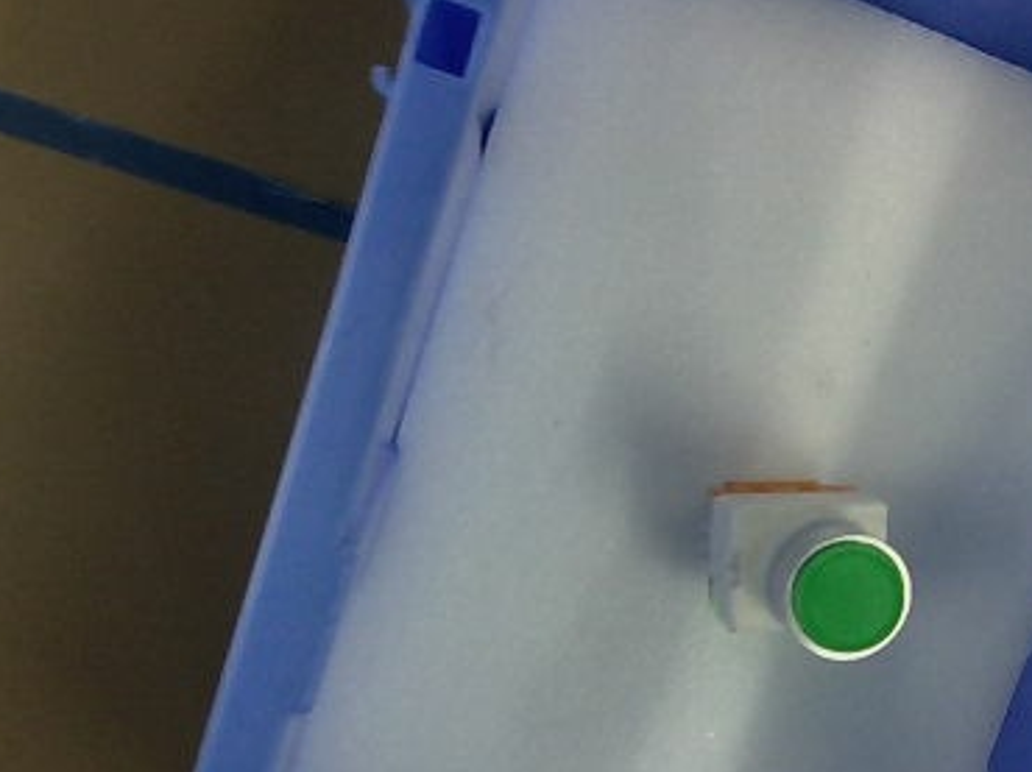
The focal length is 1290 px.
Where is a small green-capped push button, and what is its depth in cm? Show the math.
Location: (826, 581)
Opposite edges: (787, 597), (910, 597)
Size in the image = 910 - 787 = 123 px
Physical size ≈ 3.2 cm
Distance = focal length · physical size / size in the image = 1290 · 3.2 / 123 = 33.6 cm
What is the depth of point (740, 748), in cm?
39.4
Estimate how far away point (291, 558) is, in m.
0.272
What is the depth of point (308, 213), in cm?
36.5
